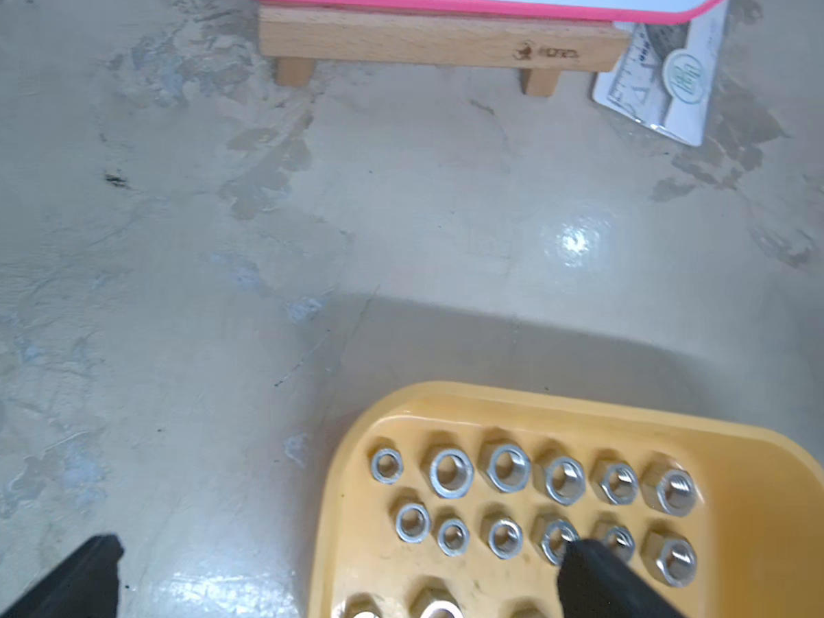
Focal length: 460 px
Query: If I add a logo on one half, which half makes it overlap the small nut at (668, 553), right or left?
Result: right
Query: Is the small nut at (668, 553) neither left of the centre nor in the exact middle of the photo?
Result: yes
